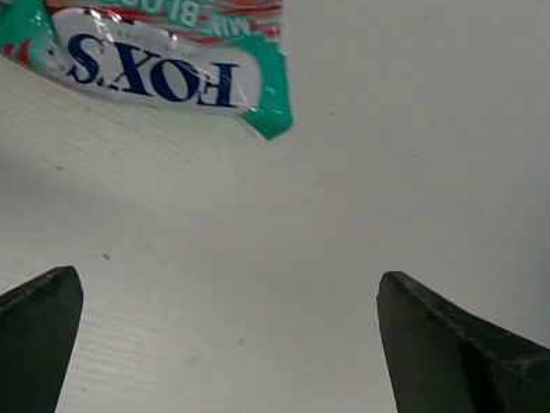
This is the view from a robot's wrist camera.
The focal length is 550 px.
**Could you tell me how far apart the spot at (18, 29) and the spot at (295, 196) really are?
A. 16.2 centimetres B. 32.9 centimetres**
A.

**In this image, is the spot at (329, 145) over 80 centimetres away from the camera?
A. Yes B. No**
B.

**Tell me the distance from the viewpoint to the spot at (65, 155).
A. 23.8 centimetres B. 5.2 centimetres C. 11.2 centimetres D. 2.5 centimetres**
A.

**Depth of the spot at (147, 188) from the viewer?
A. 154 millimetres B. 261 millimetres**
B.

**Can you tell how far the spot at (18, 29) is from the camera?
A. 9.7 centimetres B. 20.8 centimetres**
B.

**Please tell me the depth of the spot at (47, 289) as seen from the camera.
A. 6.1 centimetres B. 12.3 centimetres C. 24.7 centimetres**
B.

